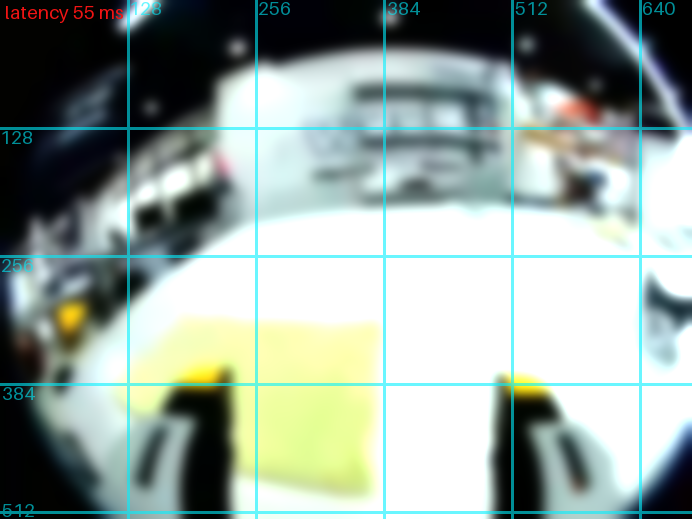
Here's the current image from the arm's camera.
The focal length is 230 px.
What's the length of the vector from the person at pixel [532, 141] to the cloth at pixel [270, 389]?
1481 mm
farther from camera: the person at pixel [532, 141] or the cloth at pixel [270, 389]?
The person
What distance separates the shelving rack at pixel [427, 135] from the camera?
1741 mm
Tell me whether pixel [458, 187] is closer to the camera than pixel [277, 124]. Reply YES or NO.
NO
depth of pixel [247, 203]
2497 mm
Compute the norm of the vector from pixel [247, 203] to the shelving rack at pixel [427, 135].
2180 mm
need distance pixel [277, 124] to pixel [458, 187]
2360 mm
